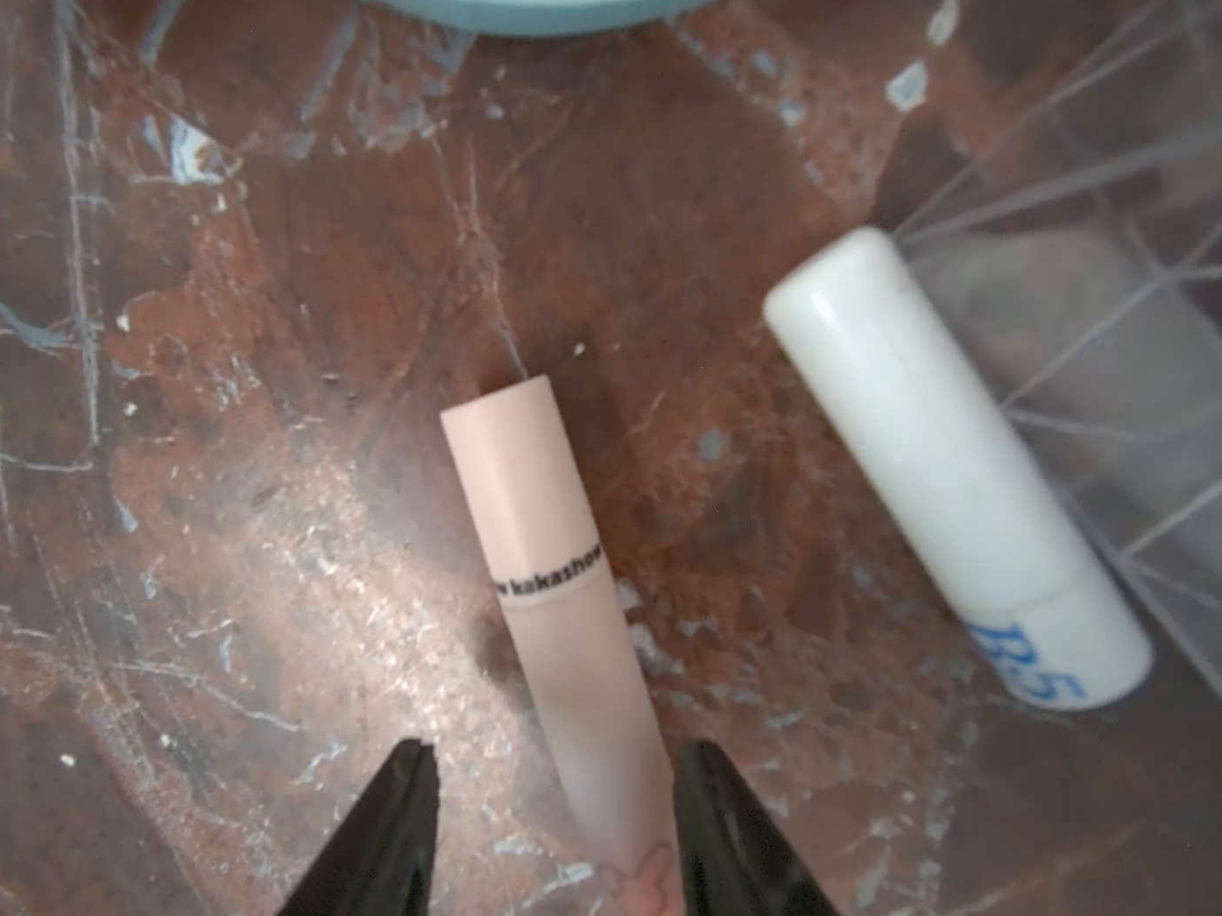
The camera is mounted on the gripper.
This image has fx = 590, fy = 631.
Operator: Estimate the actual length of the white tube at x=879, y=359. Tell me briefly.
Robot: I'd guess 2.7 inches.
Operator: Quick one: depth of the white tube at x=879, y=359? Tell me briefly.
Robot: Looks like 3.1 inches.
Operator: Work out how far the pale pink cylindrical lipstick tube at x=505, y=432 is from the camera's viewpoint. Tell me briefly.
Robot: Roughly 3.5 inches.
